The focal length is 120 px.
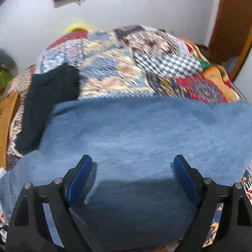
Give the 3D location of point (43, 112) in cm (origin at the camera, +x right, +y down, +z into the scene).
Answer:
(-19.9, -3.0, 23.6)

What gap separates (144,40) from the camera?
0.393 meters

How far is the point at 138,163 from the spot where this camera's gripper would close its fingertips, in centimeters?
1.3

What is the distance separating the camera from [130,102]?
188 millimetres

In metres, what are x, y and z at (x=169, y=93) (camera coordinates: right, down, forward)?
(0.097, -0.072, 0.248)

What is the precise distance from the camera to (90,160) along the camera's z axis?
111 millimetres

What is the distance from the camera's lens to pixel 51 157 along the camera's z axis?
146 mm

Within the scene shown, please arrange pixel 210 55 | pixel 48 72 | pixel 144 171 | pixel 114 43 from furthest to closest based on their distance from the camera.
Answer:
pixel 210 55, pixel 114 43, pixel 48 72, pixel 144 171

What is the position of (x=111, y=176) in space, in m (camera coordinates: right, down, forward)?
(-0.017, 0.057, 0.126)

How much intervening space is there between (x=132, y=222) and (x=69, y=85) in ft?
0.827

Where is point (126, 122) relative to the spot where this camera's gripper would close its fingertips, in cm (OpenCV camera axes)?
(-0.6, -3.9, 4.1)

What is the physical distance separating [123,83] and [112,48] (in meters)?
0.278

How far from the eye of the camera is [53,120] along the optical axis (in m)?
0.173

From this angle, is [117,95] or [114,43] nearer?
[117,95]

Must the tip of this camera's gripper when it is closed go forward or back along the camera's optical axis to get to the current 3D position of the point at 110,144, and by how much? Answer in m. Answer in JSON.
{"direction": "forward", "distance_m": 0.023}

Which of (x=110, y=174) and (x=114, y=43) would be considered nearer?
(x=110, y=174)

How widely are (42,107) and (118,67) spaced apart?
0.725 feet

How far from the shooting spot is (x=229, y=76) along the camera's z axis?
103.4cm

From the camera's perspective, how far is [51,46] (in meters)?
0.432

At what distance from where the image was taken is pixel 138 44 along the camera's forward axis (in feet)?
1.284

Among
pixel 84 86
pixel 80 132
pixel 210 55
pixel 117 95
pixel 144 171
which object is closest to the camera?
pixel 144 171

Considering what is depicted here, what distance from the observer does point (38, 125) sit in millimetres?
227

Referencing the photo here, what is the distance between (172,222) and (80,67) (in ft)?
1.404

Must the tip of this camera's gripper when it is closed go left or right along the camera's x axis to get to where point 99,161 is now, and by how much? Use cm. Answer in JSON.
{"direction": "left", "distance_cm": 4.0}

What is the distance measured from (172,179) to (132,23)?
5.193 feet

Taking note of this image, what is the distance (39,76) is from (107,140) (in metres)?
0.440

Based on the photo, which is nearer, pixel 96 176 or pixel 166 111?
pixel 96 176
